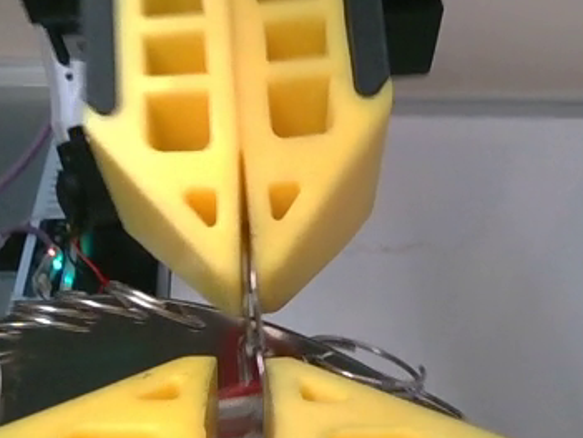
Judging by eye, the surface at (352, 335) is 53.5 cm from the camera.
The camera sees the surface at (529, 55) at a depth of 83.9 cm.
Taking depth into account, the surface at (577, 113) and the surface at (186, 155) are 81.1 cm apart.
Along the camera's viewing axis, the surface at (416, 116) is 75.1 cm out.
The range from the camera to the surface at (577, 113) is 81.6 cm.
The direct distance between the surface at (352, 335) and the surface at (534, 12) works out to 49.2 cm.
Of the surface at (186, 155) and the surface at (534, 12), the shallower in depth is the surface at (186, 155).
The actual distance between the surface at (529, 55) and the surface at (436, 231) is close to 34.9 cm.
